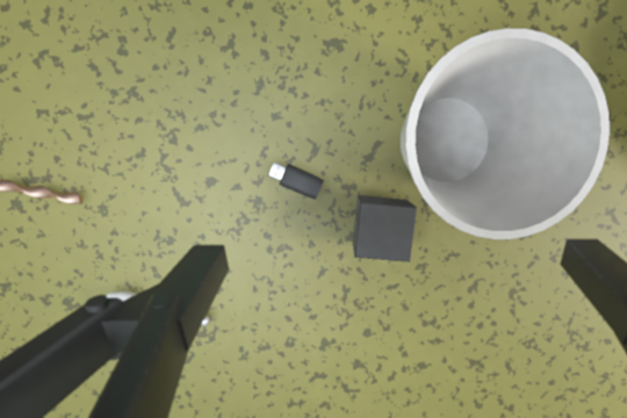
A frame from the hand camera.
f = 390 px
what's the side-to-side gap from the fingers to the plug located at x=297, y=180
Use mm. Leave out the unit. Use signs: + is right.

-45

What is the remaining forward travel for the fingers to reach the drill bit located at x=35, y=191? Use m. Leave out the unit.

0.096

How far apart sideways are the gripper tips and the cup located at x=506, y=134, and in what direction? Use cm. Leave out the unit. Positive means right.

6.7

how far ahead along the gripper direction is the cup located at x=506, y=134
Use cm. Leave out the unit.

10.1

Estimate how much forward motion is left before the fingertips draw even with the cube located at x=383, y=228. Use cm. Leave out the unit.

7.6

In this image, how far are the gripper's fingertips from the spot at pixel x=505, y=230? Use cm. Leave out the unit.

5.5

